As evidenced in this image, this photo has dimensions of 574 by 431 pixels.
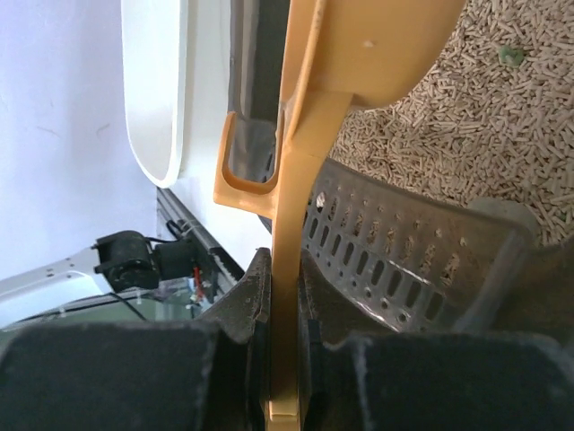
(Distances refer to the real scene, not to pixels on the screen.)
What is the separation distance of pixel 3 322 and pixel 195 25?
1.554ft

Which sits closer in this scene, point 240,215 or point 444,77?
point 444,77

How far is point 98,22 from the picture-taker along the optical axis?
0.68 meters

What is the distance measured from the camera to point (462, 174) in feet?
0.54

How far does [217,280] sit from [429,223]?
444mm

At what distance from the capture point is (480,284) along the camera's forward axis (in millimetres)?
117

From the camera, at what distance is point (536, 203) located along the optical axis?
14.0 cm

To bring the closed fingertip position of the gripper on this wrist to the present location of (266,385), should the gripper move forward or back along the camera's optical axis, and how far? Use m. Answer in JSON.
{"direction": "back", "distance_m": 0.041}

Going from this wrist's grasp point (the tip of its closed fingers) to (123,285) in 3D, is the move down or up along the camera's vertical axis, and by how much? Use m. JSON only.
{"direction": "down", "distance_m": 0.091}

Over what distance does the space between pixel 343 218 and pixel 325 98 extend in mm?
95

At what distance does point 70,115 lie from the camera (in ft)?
2.32

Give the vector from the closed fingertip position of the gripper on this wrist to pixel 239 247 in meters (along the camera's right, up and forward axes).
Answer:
(-0.064, -0.025, 0.312)

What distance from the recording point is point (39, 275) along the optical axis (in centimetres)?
49.8

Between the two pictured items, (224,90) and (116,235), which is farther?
(116,235)

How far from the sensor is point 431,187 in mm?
180

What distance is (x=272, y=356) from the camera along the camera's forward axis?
11.0 centimetres

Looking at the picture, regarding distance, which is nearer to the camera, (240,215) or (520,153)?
(520,153)

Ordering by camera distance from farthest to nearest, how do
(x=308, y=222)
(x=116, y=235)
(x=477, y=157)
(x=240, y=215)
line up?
(x=116, y=235)
(x=240, y=215)
(x=308, y=222)
(x=477, y=157)

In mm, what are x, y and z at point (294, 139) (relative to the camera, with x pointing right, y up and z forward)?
(1, 20, 94)

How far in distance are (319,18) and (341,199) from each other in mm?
109

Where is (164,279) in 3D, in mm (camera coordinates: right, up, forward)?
(-206, -105, 574)

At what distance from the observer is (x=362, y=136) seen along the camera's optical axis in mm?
216

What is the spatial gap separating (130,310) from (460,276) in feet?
3.08

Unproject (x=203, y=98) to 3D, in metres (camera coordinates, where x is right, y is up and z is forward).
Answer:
(-0.088, 0.118, 0.354)

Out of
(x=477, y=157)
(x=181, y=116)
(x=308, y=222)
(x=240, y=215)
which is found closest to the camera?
(x=477, y=157)

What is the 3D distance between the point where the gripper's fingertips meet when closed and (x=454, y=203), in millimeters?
87

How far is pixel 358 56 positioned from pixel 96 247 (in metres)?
0.55
